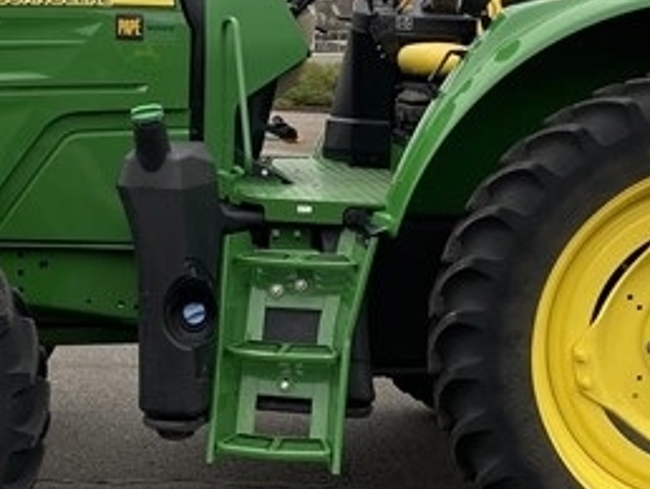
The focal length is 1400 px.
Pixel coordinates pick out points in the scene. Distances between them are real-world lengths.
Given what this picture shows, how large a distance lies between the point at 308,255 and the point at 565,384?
2.36 feet

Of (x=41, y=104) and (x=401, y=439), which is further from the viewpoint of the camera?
(x=401, y=439)

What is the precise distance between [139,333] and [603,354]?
3.87ft

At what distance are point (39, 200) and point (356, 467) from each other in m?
1.46

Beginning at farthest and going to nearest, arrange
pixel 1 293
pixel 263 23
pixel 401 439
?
pixel 401 439 > pixel 263 23 > pixel 1 293

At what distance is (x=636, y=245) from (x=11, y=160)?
5.49ft

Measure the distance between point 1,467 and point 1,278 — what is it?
446mm

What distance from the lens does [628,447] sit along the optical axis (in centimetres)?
357

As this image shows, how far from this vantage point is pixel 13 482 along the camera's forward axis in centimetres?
334

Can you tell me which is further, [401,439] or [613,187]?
[401,439]

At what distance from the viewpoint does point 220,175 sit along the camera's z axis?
3.84 meters

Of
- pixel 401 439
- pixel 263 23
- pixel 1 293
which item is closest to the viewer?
pixel 1 293

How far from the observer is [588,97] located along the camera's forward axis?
12.6 feet

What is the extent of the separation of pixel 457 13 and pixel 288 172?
0.93 metres

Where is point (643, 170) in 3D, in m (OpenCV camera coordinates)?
(0.78, -0.18, 3.43)

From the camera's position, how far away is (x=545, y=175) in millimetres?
3366

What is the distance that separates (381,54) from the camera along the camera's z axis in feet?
15.0

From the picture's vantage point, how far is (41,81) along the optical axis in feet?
12.4

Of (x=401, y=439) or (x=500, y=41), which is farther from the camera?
(x=401, y=439)

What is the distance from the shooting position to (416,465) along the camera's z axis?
184 inches

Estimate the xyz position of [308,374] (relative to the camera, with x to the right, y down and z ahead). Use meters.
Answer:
(-0.04, 0.32, 3.50)

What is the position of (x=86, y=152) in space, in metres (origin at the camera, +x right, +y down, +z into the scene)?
(-0.66, -0.25, 3.82)

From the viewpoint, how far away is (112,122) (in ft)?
12.5
